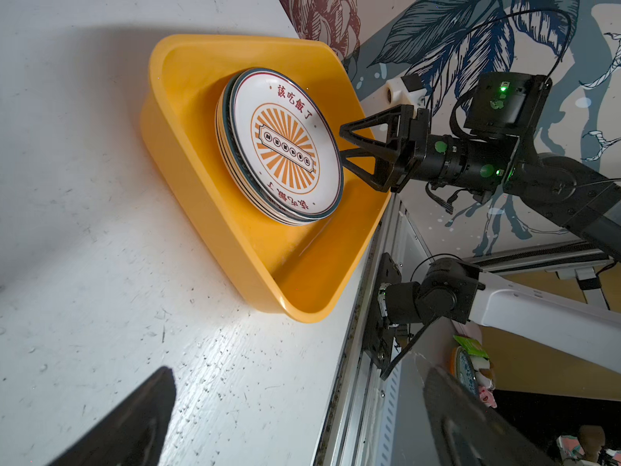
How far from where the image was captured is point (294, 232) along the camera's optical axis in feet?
1.128

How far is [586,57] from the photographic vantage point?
42.0cm

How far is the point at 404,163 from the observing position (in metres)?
0.326

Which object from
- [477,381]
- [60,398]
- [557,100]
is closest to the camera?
[60,398]

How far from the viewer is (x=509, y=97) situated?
0.956 ft

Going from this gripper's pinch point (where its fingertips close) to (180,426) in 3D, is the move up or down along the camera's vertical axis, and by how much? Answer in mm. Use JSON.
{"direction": "down", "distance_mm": 87}

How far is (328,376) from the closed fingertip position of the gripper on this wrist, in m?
0.265

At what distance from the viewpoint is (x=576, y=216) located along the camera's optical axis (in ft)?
0.940

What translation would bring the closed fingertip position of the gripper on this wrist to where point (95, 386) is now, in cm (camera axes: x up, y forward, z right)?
(-4.2, 6.8, -13.3)

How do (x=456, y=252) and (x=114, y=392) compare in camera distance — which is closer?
(x=114, y=392)

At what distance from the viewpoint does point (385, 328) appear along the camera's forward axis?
17.49 inches

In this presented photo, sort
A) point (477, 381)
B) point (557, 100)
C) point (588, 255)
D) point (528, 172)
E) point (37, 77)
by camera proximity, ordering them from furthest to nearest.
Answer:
point (477, 381) → point (588, 255) → point (557, 100) → point (528, 172) → point (37, 77)

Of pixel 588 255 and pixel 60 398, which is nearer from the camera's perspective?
pixel 60 398

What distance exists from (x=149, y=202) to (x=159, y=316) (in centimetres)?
8.7

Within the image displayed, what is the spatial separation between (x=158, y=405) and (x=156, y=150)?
0.182 metres

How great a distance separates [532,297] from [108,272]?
0.458 metres

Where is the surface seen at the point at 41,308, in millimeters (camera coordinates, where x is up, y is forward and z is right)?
(-42, 152, -163)

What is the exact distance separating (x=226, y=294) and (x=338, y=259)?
0.434 ft

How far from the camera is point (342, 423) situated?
0.330 meters

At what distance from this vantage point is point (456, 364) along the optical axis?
0.628m

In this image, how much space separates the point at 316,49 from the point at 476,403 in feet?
1.354

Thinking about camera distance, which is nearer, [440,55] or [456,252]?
[440,55]

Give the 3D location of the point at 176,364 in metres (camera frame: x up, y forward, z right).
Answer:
(-0.096, 0.203, -0.105)

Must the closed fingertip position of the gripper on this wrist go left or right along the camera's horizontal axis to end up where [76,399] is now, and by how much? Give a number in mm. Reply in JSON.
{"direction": "left", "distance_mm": 138}

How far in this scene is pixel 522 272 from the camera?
2.184ft

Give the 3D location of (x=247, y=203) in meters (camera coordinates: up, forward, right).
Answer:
(0.032, 0.292, -0.071)

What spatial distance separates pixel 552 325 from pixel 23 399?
495 millimetres
